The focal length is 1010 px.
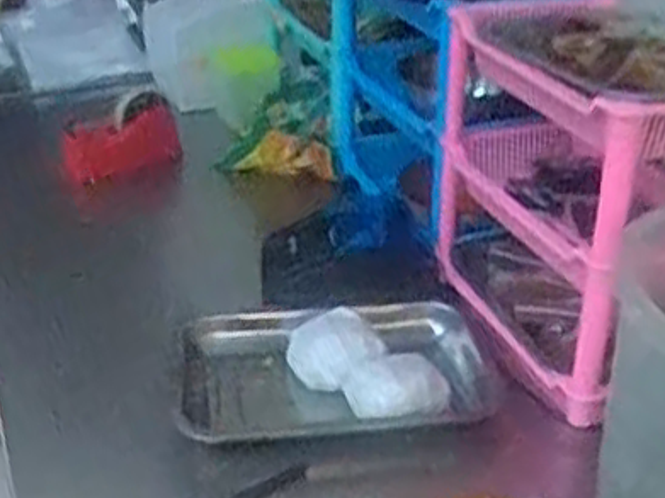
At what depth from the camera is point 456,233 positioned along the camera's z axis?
1139 millimetres

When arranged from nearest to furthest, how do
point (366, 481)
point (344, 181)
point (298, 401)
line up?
point (366, 481) < point (298, 401) < point (344, 181)

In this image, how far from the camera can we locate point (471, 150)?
1096 mm

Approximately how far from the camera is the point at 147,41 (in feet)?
6.596

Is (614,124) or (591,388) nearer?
(614,124)

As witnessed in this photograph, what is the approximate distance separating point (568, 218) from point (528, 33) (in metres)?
0.197

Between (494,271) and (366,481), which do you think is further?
(494,271)

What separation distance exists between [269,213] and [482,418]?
706 millimetres

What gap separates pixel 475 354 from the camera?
3.404ft

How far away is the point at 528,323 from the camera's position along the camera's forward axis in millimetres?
1010

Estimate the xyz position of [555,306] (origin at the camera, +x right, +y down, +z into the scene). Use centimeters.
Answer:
(22.3, 5.8, 100.2)

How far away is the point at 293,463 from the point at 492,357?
0.262 metres

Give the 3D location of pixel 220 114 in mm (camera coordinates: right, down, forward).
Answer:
(-181, -217, 1634)

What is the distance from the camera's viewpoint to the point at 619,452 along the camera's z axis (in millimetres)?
757

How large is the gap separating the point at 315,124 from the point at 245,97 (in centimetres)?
23.5

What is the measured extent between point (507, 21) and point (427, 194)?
0.757 feet

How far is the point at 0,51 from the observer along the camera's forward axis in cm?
177.8

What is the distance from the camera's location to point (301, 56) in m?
1.597

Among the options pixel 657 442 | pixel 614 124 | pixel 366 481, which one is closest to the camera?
pixel 657 442

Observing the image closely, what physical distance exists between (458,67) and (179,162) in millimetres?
744

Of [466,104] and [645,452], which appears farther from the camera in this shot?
[466,104]

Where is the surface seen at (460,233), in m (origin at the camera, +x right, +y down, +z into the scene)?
(0.145, -0.017, 1.140)

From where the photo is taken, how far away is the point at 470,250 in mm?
1142
